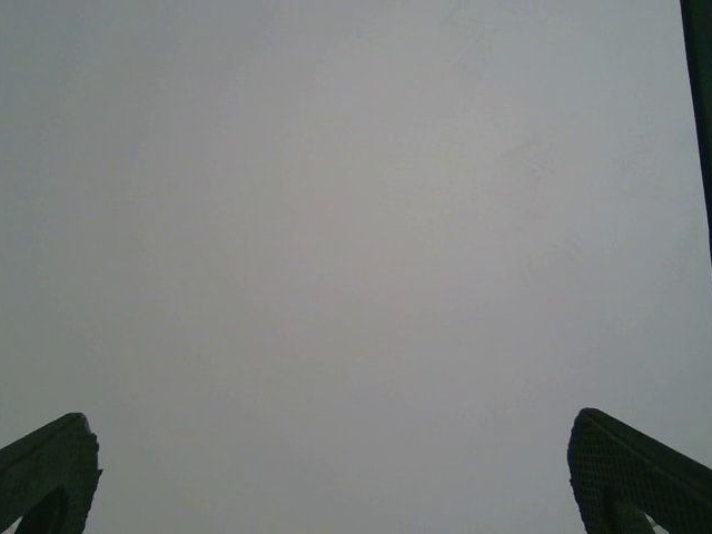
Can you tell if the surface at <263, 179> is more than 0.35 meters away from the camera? Yes
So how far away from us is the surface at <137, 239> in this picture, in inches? 19.9 inches
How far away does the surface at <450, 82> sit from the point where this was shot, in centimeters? 56.0 centimeters
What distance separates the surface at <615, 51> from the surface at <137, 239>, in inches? 24.0 inches
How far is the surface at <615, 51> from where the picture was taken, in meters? 0.603 meters
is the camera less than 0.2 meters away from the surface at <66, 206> No
